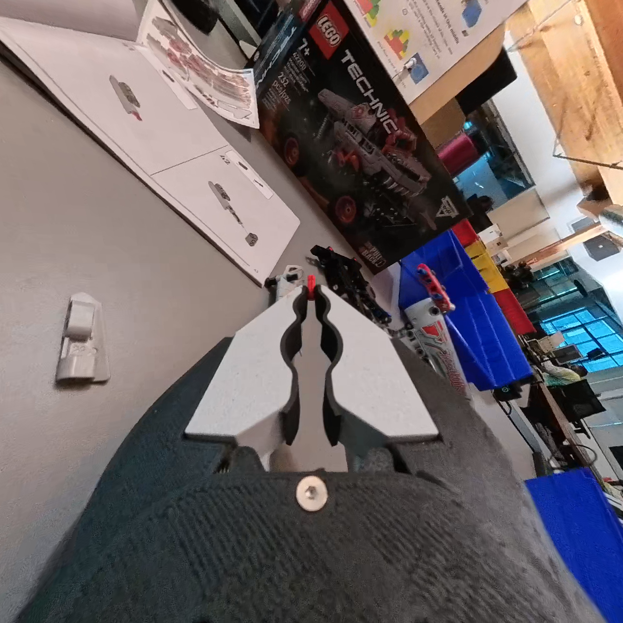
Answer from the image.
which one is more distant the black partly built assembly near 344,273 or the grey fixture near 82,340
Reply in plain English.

The black partly built assembly is the farther one.

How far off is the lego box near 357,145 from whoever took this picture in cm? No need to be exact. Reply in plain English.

Estimated at 30 cm.

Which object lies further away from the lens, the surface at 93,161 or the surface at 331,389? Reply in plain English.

I think the surface at 93,161.

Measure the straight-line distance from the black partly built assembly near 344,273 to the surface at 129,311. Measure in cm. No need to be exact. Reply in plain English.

19 cm or so.

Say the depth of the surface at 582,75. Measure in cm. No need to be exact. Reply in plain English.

426 cm from the camera.

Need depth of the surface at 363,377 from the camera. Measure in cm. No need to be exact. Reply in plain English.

8 cm.

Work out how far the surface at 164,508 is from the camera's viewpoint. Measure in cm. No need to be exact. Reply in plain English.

I'd estimate 5 cm.

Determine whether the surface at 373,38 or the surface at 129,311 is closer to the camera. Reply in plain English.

Looks like the surface at 129,311.

